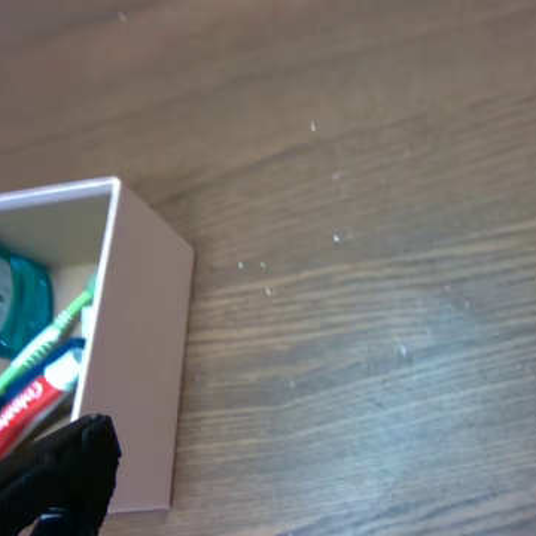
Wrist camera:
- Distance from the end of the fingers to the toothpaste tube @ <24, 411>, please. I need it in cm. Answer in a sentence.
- The gap from the gripper tips to the toothpaste tube @ <24, 411> is around 31.5 cm.
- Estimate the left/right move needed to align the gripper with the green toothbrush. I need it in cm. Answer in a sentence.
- Seen from the wrist camera, the green toothbrush is offset from the fingertips by 22.2 cm to the left.
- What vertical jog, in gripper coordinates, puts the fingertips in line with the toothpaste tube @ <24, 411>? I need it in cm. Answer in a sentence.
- For the arm to point straight at the toothpaste tube @ <24, 411>, its up/down shift in the gripper's own frame is 15.1 cm down.
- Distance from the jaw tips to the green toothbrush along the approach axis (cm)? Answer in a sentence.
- Along the tool axis, the green toothbrush sits beyond the tool tip by 22.8 cm.
